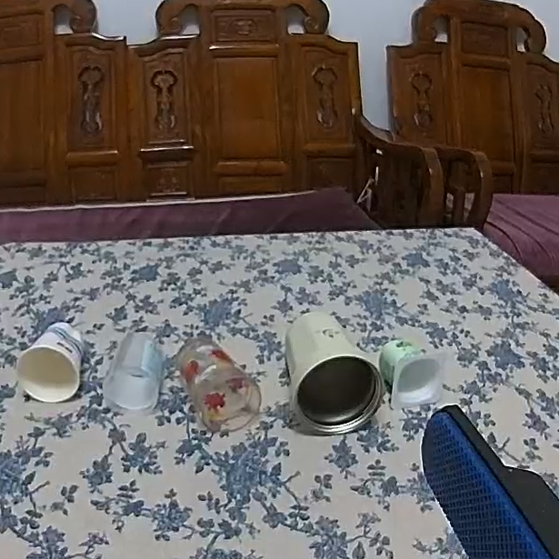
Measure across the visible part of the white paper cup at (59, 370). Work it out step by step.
Real span ≈ 6.8 cm
Opposite edges: (33, 344), (77, 388)
Span in the image = √((77 − 33)² + (388 − 344)²) = 62 px
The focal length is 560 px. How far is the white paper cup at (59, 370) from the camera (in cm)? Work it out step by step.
Depth = focal length × real span / span in the image = 560 × 6.8 / 62 = 61.4 cm
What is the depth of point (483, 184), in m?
1.098
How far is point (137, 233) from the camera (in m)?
1.385
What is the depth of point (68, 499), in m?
0.457
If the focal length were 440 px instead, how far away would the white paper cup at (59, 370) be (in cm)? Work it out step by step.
Depth = focal length × real span / span in the image = 440 × 6.8 / 62 = 48.3 cm
